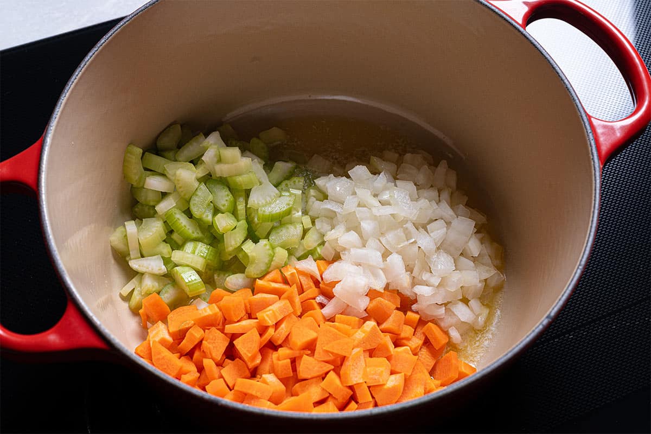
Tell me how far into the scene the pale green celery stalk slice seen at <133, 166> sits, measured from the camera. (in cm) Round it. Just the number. 44
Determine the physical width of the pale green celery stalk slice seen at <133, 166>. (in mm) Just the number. 10
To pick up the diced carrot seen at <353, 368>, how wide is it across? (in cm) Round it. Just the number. 1
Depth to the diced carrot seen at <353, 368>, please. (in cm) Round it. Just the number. 38
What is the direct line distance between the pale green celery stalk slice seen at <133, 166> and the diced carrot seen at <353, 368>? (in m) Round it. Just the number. 0.15
